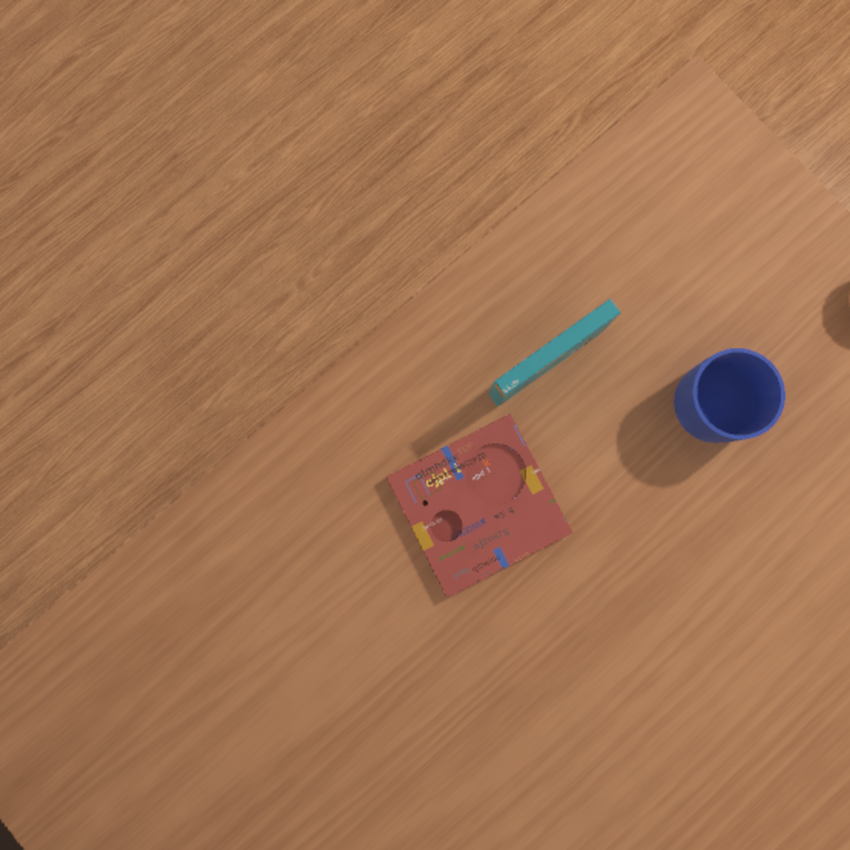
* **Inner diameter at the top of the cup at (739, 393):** 5.7 cm
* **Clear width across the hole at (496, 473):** 4.4 cm
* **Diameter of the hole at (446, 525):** 2.3 cm
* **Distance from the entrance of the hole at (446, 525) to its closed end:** 0.8 cm
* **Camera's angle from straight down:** 6°
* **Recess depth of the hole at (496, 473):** 0.4 cm
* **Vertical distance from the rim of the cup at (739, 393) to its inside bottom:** 4.1 cm
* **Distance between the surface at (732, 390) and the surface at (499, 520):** 19.6 cm
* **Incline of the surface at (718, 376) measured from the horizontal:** 0°
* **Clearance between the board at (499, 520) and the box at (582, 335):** 0.9 cm
